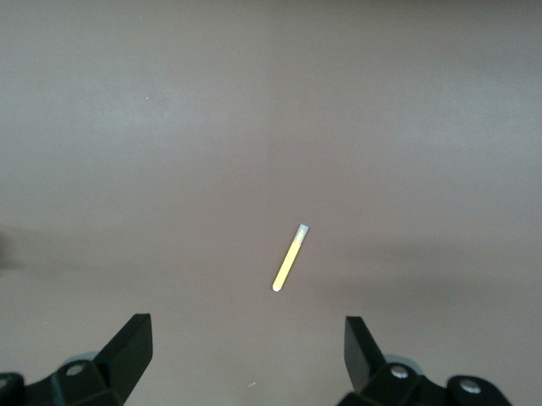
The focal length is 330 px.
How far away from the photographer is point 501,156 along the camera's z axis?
57.1 centimetres

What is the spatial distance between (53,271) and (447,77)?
2.588 feet

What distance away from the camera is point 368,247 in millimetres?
595

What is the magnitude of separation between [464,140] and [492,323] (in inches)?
13.67

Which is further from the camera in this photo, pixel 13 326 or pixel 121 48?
pixel 13 326

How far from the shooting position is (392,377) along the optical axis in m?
0.10

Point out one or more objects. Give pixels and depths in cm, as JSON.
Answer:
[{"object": "yellow pen", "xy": [290, 257], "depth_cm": 59.6}]

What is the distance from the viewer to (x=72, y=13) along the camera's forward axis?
55.0 centimetres

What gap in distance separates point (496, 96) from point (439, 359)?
492mm

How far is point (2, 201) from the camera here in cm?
59.1

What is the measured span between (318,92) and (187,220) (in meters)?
0.32

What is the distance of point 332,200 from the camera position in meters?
0.58

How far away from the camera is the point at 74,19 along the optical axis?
0.55 m

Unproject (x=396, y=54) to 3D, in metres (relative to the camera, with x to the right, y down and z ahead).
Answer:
(0.210, -0.255, 0.552)

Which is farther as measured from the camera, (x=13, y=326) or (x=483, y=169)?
(x=13, y=326)

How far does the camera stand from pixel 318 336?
2.028ft

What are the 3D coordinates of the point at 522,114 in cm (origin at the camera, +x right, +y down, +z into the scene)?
(43.3, -15.6, 56.2)
